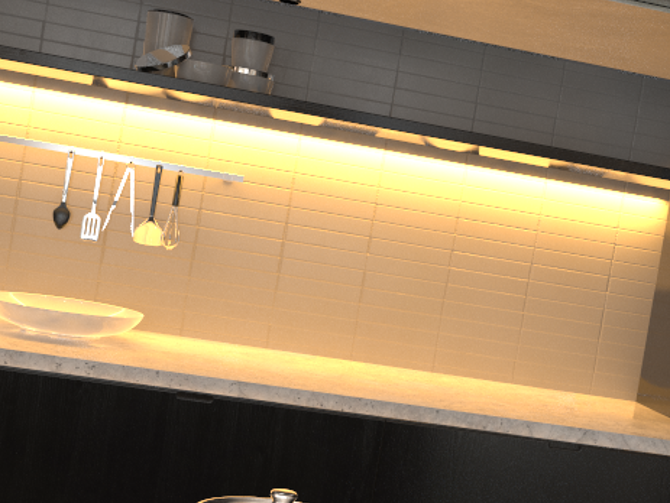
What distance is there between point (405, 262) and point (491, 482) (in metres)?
1.19

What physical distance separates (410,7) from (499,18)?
0.11 meters

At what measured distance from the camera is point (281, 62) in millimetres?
4655

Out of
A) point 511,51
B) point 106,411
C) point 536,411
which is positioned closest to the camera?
point 106,411

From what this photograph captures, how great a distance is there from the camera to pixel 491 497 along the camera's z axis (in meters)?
3.74

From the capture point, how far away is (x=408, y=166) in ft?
15.4

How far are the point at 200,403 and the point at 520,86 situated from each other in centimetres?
183

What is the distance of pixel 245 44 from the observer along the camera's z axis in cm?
444

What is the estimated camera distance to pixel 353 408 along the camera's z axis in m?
3.72

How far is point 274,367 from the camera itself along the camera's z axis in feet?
13.6

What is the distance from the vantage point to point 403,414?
12.3 ft

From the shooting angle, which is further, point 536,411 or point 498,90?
point 498,90

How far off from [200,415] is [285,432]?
0.80ft

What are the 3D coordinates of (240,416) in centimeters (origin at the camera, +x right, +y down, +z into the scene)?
(-26, 47, 367)

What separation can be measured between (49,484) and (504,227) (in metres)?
1.93

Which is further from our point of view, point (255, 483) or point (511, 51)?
point (511, 51)

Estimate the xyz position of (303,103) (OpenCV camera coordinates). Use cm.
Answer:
(-10, -49, 426)

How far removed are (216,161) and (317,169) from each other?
0.36m

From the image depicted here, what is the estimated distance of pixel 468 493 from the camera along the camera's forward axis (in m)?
3.73

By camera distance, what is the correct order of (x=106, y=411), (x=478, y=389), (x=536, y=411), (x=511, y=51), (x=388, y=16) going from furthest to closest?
(x=511, y=51) → (x=478, y=389) → (x=536, y=411) → (x=106, y=411) → (x=388, y=16)

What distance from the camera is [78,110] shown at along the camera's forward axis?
4.60 m

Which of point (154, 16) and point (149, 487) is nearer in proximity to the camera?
point (149, 487)

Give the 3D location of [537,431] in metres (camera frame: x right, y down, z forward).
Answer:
(0.60, 0.54, 3.77)
